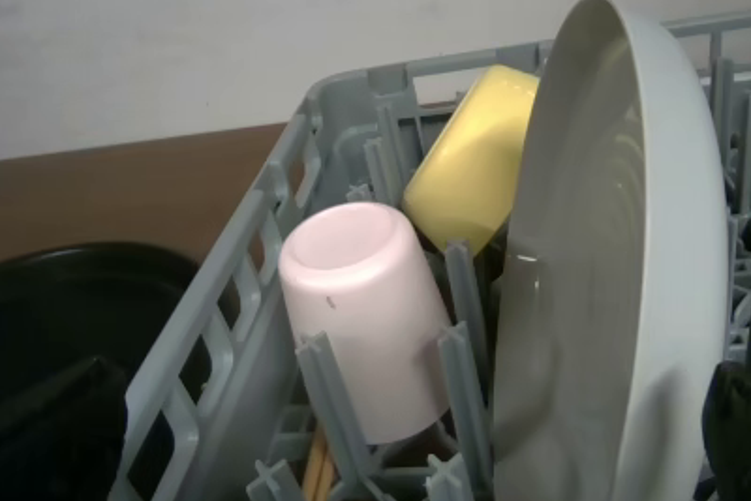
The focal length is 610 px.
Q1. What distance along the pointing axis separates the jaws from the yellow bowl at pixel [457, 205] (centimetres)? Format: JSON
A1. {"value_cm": 19.2}

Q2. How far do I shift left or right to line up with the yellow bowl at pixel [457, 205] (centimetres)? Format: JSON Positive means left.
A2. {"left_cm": -2.1}

